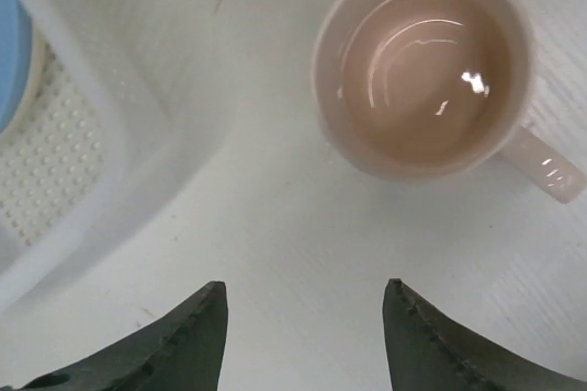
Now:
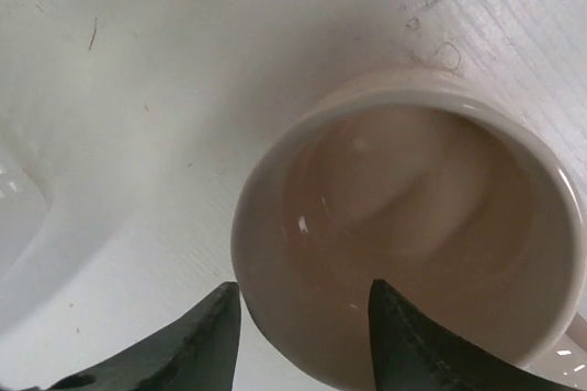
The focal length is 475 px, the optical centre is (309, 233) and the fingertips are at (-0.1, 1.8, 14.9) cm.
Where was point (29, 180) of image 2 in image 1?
[159, 109]
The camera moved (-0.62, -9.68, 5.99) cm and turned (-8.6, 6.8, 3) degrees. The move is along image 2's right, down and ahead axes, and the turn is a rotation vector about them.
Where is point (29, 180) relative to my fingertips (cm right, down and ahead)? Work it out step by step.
In image 1: (159, 109)
Lens distortion: small
Corrected for the turn = (159, 109) rotated by (8.6, -6.8, -3) degrees = (75, 31)
Disparity in y = 31 − 180 = -149 px
Pixels from centre = 31 − 233 = -202 px
Depth = (focal length × move down − pixels from centre × move ahead) / disparity = (475 × (-9.68) − (-202) × 5.99) / (-149) = (-4598 − (-1209.98)) / (-149) = -3388.02 / (-149) = 22.7 cm
Right of the camera ≈ -13.5 cm
Down from the camera ≈ -2.6 cm
From the fingertips = (right, down, depth) − fingertips = (-13.5, -2.6, 22.7) − (-0.1, 1.8, 14.9) = (-13.4, -4.4, 7.8) cm
Between the fingers? no
